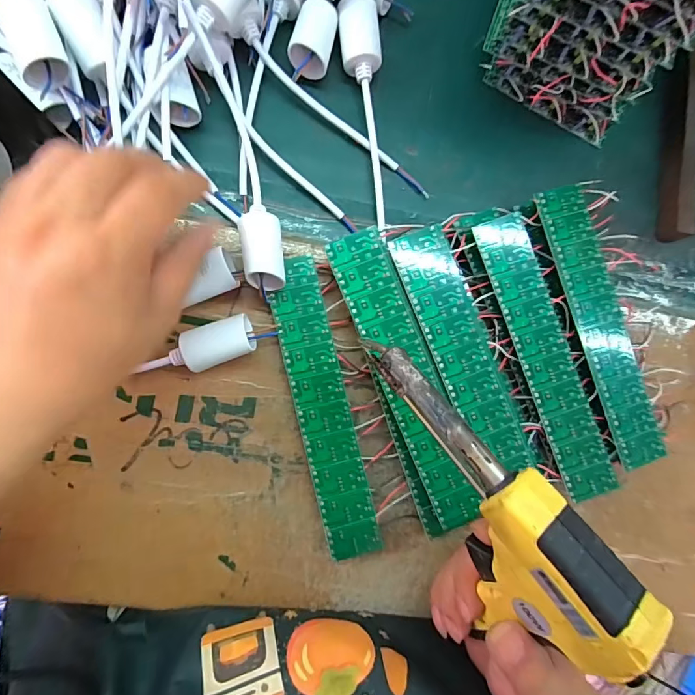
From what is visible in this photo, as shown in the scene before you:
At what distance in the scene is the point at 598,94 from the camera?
31.7 centimetres

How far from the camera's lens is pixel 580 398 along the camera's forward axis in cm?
29.9

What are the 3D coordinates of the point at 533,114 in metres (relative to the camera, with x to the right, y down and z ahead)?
(0.151, -0.188, 0.346)

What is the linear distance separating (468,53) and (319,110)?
5.38 inches

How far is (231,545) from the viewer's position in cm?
28.9

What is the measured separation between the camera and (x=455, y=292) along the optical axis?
287mm

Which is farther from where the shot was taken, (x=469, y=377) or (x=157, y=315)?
(x=469, y=377)

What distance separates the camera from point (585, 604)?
0.578 feet

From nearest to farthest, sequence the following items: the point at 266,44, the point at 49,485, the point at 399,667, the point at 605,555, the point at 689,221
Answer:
the point at 605,555 < the point at 399,667 < the point at 49,485 < the point at 266,44 < the point at 689,221

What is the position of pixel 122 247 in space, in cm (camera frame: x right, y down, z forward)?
(-9.3, -4.1, 17.6)

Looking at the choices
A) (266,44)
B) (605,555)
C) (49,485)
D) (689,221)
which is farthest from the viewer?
(689,221)

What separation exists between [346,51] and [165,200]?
20.4cm

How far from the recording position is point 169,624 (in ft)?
0.906

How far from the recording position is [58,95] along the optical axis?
27.2 cm

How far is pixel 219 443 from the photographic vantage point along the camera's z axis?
0.292 metres

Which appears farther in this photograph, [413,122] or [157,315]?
[413,122]

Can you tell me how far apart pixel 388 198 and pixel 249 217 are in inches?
4.43

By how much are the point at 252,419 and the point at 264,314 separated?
74 millimetres

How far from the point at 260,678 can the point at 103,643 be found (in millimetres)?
111

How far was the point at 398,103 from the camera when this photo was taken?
0.329m

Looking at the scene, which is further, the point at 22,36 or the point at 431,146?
the point at 431,146

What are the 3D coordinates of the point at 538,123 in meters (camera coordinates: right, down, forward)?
(0.156, -0.182, 0.348)

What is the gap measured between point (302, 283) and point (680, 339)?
312 mm
